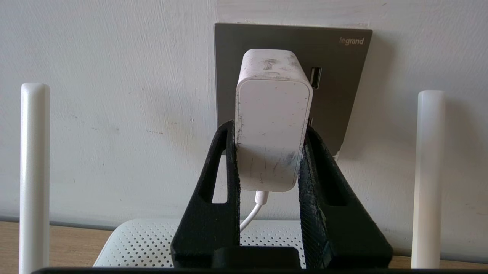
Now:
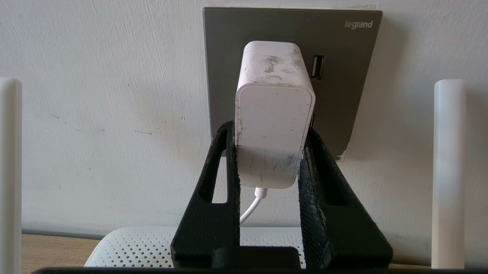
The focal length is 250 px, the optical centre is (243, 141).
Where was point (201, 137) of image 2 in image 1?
[208, 137]
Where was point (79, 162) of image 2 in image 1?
[94, 158]
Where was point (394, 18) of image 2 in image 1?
[383, 35]
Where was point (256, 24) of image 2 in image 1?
[260, 39]
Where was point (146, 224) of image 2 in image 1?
[154, 216]
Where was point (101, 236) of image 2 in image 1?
[112, 227]
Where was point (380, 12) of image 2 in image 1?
[370, 31]
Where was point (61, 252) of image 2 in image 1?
[75, 241]
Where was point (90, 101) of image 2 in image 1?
[106, 103]
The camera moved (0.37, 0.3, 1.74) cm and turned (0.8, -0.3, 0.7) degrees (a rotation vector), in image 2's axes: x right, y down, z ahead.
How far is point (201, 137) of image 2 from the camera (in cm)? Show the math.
Match in image 1: (208, 137)
Lens distortion: small
With the camera's turn undone = (208, 137) rotated by (-0.8, 0.3, -0.7) degrees = (209, 141)
Parallax in x = 209 − 201 = 8 px, too small to triangulate
Estimated depth ≈ 18.1 cm
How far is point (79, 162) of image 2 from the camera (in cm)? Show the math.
Match in image 1: (94, 158)
Lens distortion: small
With the camera's turn undone = (94, 158) rotated by (-0.8, 0.3, -0.7) degrees = (96, 163)
Parallax in x = 96 − 79 = 17 px
Pixels from centre = 96 − 243 = -147 px
Depth = (focal length × move right − pixels from centre × move ahead) / parallax = (250 × 0.37 − (-147) × 1.74) / 17 = (92.5 − (-255.78)) / 17 = 348.28 / 17 = 20.5 cm
